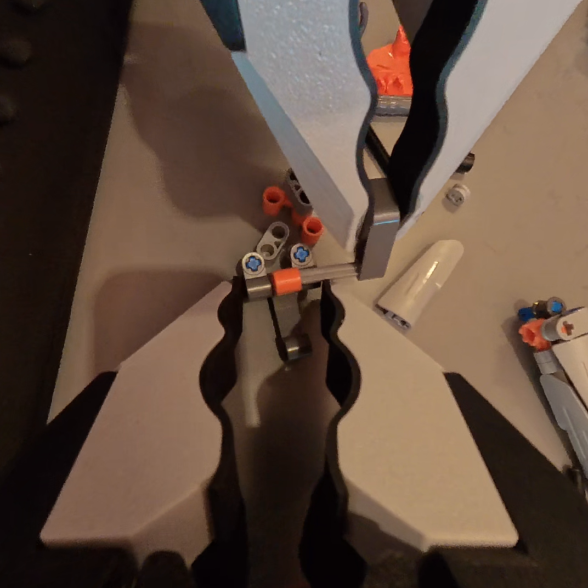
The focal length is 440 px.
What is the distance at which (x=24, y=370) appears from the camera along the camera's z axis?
0.125 metres

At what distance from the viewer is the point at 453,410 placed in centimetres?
8.4

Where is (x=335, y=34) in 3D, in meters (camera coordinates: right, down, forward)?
(0.007, -0.044, 0.079)

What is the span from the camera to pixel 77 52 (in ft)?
0.511

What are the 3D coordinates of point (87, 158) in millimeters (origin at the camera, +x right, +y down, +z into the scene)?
(-71, -45, 154)

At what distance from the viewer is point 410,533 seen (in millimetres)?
62

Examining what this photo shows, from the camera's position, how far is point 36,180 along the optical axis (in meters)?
0.138

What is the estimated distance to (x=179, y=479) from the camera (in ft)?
0.223

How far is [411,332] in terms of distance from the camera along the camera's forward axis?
0.531 feet

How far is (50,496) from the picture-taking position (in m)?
0.065

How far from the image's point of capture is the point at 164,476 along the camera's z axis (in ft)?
0.224

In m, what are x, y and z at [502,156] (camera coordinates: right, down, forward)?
(0.087, -0.056, 0.193)
